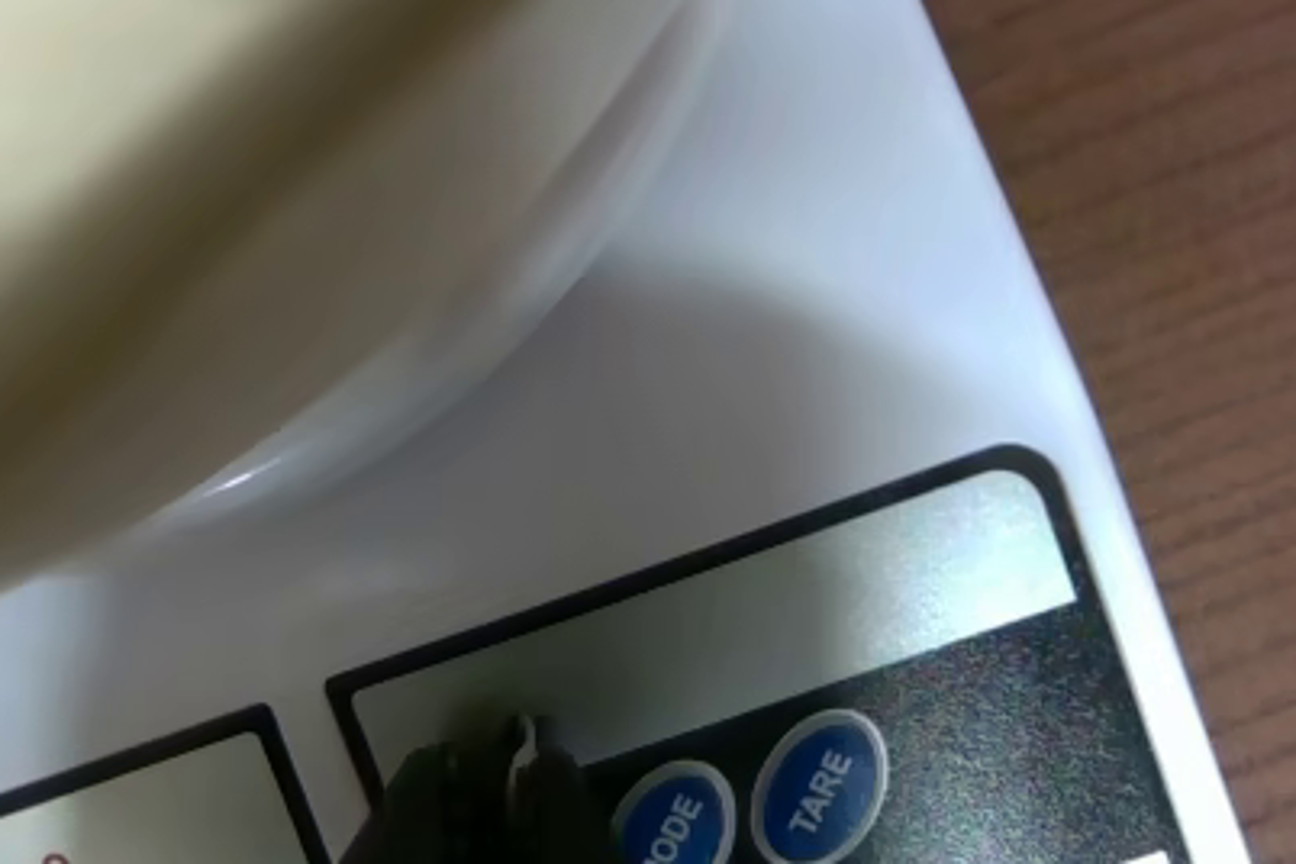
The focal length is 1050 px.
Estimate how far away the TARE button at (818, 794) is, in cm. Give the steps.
True size ≈ 1.5 cm
Endpoints: (774, 861), (868, 719)
Size in the image = √((868 - 774)² + (861 - 719)²) = 170 px
Depth = focal length × true size / size in the image = 1050 × 1.5 / 170 = 9.3 cm
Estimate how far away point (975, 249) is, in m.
0.093
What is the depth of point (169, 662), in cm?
9.7
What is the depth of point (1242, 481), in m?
0.109
